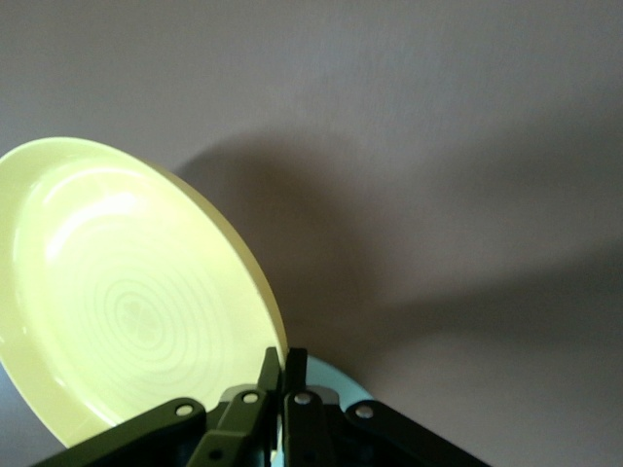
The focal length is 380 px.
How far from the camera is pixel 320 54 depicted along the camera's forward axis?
0.631 feet

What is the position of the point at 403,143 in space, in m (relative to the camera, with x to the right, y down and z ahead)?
(0.045, -0.046, 0.188)

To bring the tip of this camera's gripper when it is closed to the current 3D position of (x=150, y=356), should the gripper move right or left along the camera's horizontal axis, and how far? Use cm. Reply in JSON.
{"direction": "left", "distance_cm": 7.1}

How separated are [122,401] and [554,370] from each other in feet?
0.75

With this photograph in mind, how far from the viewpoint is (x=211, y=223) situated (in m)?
0.14

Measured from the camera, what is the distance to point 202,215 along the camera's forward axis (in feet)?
0.46

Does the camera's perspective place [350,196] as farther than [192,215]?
Yes

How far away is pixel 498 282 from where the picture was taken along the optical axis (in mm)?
187

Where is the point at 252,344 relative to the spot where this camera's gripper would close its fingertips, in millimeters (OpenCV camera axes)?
(-16, -12, 1)

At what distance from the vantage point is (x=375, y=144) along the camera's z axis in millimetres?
193

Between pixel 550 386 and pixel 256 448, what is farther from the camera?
pixel 550 386

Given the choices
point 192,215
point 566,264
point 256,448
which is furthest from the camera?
point 566,264

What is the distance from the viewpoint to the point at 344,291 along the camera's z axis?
0.725 ft

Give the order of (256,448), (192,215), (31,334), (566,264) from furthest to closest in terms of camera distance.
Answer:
(31,334), (566,264), (192,215), (256,448)

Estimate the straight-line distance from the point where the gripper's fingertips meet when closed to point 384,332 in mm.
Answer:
75

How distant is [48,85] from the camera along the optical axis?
0.881ft

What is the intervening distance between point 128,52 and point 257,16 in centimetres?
9.5

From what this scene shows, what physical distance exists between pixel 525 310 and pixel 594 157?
77mm

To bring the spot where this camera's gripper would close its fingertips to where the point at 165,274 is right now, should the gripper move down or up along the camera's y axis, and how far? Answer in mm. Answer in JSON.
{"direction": "up", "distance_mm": 42}

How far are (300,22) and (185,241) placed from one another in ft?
0.41

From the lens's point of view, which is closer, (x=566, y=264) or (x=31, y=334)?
(x=566, y=264)

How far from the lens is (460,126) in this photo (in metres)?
0.18

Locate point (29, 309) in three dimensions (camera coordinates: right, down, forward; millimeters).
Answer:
(-148, 39, 195)

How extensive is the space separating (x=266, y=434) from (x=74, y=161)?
13.6 cm

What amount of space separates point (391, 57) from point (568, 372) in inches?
6.99

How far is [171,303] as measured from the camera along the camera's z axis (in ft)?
0.56

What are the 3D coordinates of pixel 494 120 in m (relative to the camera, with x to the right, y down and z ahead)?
(0.083, -0.052, 0.171)
